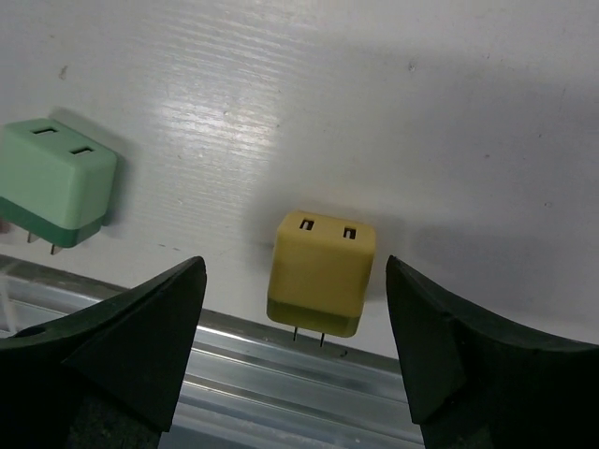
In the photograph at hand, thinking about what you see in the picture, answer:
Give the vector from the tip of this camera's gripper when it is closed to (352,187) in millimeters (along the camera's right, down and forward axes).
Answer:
(24, -33, 7)

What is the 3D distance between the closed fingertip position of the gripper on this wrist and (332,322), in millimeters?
29

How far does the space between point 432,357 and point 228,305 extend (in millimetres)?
128

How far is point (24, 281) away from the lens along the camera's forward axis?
8.41 inches

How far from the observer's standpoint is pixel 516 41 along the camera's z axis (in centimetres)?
12.4

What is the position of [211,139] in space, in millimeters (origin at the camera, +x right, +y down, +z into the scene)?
(-41, -36, 158)

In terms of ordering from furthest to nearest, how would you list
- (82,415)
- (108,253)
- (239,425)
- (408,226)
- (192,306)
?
(239,425) → (108,253) → (408,226) → (192,306) → (82,415)

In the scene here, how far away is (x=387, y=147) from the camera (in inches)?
5.77

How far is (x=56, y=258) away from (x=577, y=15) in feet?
0.850

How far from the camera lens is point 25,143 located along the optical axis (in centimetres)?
14.8

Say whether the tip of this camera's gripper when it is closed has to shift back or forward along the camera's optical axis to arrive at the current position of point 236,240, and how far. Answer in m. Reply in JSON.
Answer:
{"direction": "forward", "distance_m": 0.028}

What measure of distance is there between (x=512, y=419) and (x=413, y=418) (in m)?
0.058

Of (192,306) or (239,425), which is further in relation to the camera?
(239,425)

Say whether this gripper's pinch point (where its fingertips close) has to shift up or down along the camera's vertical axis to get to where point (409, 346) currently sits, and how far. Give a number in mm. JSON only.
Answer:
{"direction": "down", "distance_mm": 20}

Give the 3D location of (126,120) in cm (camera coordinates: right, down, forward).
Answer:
(-8.0, -4.5, 16.1)

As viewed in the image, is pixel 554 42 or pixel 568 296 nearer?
pixel 554 42

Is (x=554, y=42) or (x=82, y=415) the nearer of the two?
(x=82, y=415)

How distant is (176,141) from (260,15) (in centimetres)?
6.3

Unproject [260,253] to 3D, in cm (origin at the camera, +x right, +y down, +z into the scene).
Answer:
(-2.2, 1.5, 17.8)

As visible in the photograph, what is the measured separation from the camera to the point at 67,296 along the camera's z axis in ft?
0.697

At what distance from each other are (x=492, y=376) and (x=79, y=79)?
0.604 ft

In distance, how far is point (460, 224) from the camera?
0.506ft

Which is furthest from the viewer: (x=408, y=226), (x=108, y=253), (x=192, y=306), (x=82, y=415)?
(x=108, y=253)

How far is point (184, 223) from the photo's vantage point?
179 millimetres

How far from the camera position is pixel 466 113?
0.136m

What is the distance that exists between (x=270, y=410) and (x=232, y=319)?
6.7 centimetres

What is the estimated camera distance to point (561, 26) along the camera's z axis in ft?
0.394
